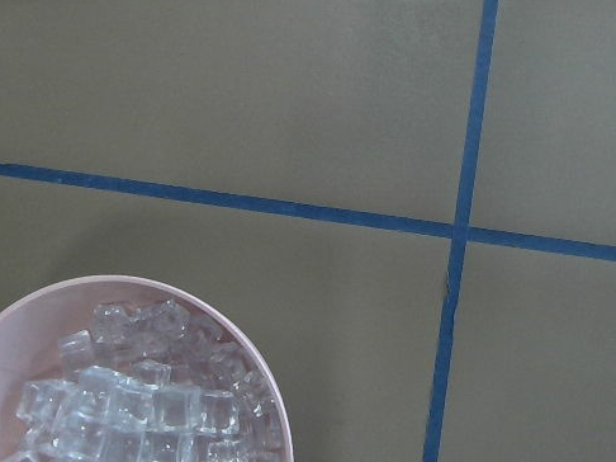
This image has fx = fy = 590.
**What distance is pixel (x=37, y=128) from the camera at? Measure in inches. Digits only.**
17.5

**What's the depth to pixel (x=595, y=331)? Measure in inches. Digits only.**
15.2

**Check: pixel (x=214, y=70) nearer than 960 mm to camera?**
yes

